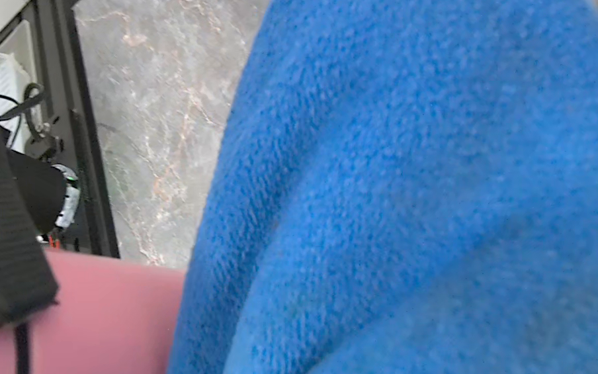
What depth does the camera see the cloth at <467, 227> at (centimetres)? ~7.5 cm.
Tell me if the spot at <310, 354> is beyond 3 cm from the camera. Yes.
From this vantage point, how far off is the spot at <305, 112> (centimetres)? ~9.0 cm.
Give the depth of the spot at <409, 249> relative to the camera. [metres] ~0.077 m.
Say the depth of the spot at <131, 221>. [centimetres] ~38.3 cm.
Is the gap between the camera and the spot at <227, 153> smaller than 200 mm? Yes.
